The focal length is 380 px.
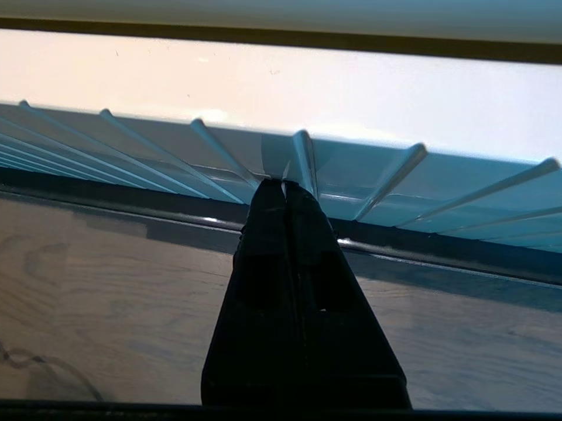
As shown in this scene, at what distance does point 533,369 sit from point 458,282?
0.401 ft

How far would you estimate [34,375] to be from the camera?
0.507m

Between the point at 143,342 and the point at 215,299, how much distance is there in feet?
0.388

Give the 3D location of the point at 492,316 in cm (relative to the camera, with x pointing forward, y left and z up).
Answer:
(45.9, -24.5, -12.4)

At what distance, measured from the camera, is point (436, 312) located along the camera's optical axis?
1.528 ft

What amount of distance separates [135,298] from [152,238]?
0.087 m

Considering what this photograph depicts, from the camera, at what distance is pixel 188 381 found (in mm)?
487

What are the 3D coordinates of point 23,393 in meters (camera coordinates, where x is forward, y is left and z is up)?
(0.505, 0.371, -0.265)

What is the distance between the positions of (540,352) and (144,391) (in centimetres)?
48.7

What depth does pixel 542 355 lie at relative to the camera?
0.449 m

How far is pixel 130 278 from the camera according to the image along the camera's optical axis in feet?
1.667

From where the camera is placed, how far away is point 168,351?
49.3 cm

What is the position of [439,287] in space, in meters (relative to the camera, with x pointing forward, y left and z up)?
(0.468, -0.189, -0.093)

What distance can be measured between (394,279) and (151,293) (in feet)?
1.046

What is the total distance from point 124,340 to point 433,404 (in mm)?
399

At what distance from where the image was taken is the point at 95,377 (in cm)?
49.9

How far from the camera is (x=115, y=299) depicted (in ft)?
1.664

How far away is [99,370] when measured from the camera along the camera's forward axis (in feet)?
1.638
